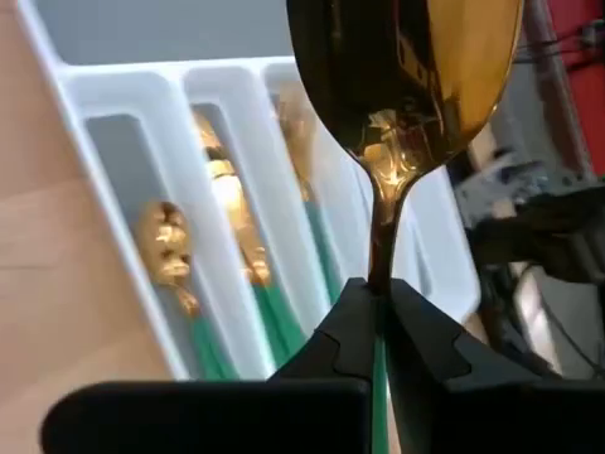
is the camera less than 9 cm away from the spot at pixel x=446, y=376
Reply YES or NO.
YES

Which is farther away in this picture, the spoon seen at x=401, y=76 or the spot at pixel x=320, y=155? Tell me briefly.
The spot at pixel x=320, y=155 sits farther back.

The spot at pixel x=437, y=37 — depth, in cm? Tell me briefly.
Approximately 8.4 cm.

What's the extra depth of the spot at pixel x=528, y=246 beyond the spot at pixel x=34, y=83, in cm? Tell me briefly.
Around 18.4 cm deeper.

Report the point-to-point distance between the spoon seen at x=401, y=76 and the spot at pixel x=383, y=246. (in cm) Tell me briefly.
Around 3.9 cm, point to point.

